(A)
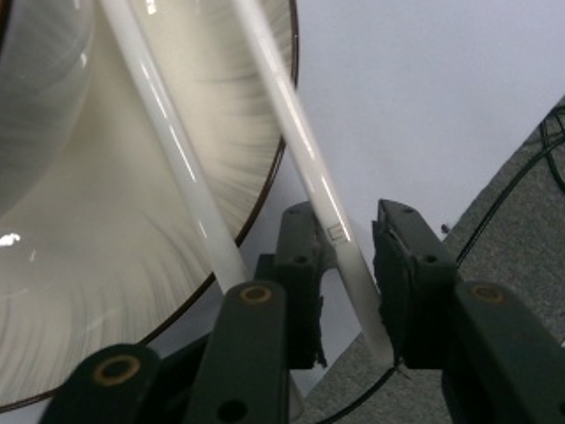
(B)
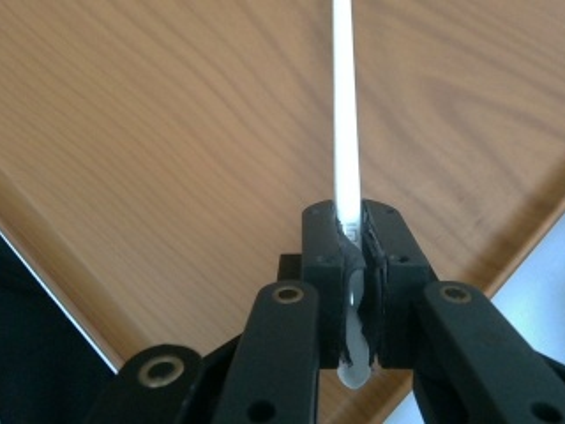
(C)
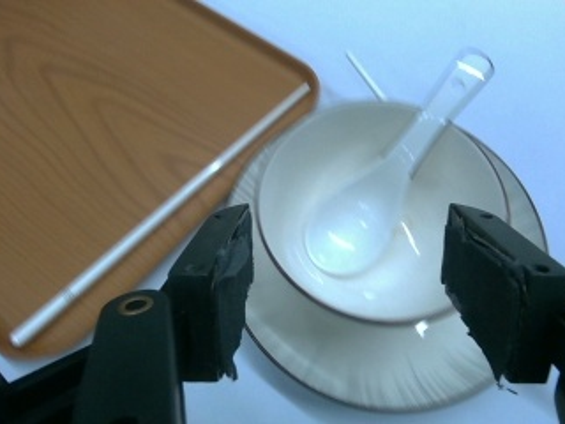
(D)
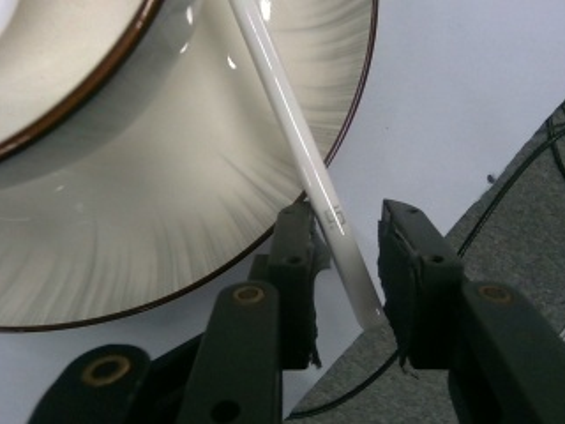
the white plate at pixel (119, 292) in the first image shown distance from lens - 11.4 cm
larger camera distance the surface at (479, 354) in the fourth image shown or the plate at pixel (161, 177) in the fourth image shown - The plate at pixel (161, 177) in the fourth image shown
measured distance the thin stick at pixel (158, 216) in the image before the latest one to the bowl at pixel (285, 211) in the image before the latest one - 9.4 cm
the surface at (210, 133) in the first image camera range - 11.9 cm
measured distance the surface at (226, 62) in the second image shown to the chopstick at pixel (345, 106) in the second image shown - 6.5 cm
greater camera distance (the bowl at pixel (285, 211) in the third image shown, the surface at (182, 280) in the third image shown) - The bowl at pixel (285, 211) in the third image shown
